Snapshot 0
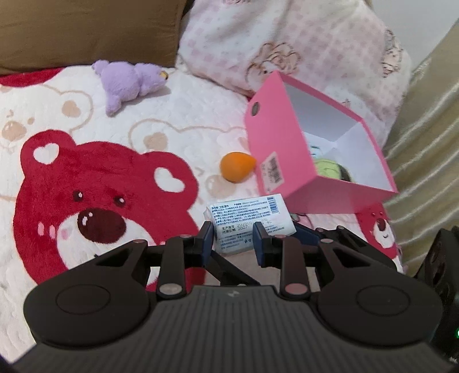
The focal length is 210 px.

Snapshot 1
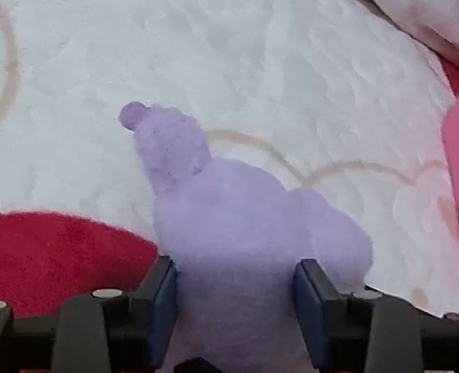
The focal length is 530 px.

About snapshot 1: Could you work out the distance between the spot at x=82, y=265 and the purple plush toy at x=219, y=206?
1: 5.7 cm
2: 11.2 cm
1
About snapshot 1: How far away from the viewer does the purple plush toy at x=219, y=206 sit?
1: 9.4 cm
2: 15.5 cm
2
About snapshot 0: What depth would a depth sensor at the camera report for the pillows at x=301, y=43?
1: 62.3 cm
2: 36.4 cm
2
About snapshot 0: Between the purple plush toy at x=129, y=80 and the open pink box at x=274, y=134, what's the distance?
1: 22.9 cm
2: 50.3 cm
1
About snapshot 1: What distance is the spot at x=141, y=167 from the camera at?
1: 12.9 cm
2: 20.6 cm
2
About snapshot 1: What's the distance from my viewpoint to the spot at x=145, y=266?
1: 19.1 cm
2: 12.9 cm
1
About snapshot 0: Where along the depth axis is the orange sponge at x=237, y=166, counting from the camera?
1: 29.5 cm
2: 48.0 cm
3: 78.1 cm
1
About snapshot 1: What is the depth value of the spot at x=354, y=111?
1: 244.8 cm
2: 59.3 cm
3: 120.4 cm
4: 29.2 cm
4
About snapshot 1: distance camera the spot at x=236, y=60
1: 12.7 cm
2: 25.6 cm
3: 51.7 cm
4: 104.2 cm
2
